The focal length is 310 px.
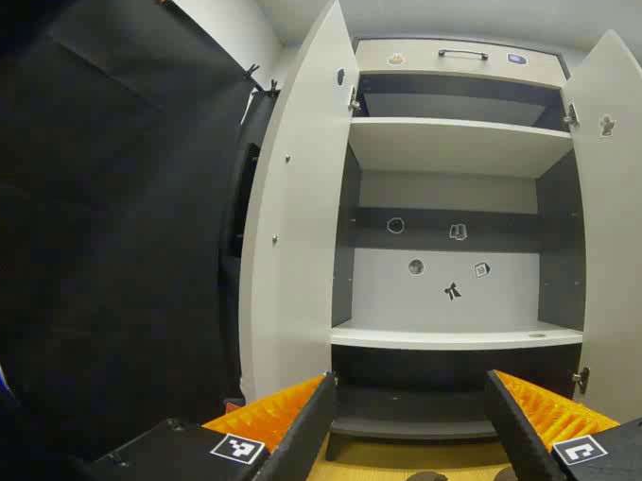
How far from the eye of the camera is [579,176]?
39.3 centimetres

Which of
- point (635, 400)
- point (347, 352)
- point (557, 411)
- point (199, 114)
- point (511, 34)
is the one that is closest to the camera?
point (557, 411)

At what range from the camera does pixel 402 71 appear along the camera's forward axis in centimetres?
55.6

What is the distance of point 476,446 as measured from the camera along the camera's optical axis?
43.9cm

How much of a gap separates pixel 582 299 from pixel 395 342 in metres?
0.351

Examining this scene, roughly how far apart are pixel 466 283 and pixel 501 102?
524 mm

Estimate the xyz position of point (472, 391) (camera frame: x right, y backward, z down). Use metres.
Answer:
(0.314, -0.544, 0.399)

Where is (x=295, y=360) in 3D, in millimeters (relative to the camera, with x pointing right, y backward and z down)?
(-40, -340, 160)

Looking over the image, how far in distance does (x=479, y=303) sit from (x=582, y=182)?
42.1 cm

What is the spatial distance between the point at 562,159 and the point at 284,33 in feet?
7.214

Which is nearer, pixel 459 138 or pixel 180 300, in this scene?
pixel 459 138

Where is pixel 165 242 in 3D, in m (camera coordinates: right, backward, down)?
(-0.453, -0.785, 0.004)

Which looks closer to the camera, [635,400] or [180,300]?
[635,400]

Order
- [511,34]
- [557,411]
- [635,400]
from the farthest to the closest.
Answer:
1. [511,34]
2. [635,400]
3. [557,411]

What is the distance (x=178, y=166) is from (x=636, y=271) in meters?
1.069

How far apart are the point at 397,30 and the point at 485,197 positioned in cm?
178.0

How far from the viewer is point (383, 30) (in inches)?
63.69

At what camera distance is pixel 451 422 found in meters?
0.416

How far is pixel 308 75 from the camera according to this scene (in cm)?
32.0

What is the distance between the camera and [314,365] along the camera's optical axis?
1.320 feet

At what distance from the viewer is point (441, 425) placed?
411 millimetres

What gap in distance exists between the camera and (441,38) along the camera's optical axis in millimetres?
547

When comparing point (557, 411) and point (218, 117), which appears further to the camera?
point (218, 117)
